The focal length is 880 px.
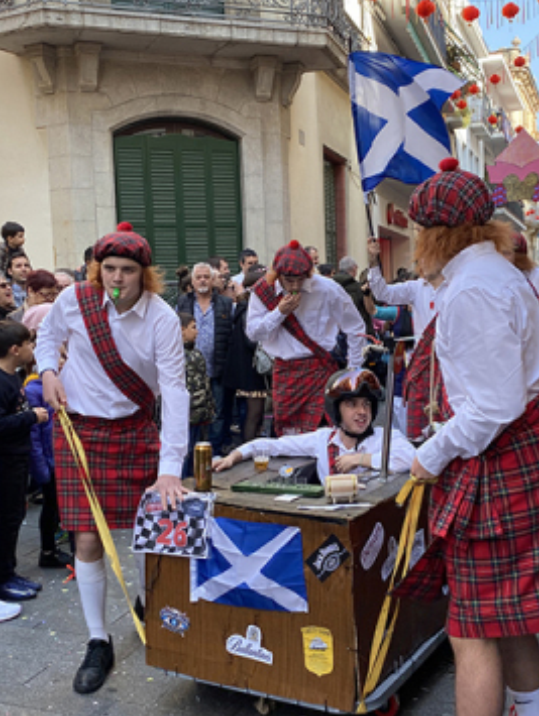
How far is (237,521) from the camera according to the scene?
3.33 m

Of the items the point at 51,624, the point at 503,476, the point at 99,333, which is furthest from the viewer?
the point at 51,624

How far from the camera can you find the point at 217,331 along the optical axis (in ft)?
27.9

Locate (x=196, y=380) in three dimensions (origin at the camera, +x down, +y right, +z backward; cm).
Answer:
(17, -55, -675)

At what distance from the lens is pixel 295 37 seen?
492 inches

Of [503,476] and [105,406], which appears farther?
[105,406]

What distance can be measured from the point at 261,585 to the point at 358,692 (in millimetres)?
512

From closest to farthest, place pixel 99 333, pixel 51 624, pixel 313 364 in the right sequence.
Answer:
pixel 99 333
pixel 51 624
pixel 313 364

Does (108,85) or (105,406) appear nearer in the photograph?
(105,406)

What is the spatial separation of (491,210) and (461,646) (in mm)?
1364

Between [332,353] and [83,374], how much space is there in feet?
8.37

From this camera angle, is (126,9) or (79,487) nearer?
(79,487)

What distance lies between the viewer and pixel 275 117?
13.2 meters

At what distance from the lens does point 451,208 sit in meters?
2.69

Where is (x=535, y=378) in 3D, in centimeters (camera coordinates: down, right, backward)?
(6, 80, -262)

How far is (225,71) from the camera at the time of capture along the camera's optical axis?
12.9 m

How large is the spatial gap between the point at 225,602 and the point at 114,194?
31.6 feet

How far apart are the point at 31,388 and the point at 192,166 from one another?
733 centimetres

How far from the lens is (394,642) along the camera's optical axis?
338cm

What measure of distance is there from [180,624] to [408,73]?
10.6 feet

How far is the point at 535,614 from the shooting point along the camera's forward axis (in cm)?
265

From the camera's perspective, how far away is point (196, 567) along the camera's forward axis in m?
3.42

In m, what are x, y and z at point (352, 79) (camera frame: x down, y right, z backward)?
(-1.54, 0.46, -4.89)
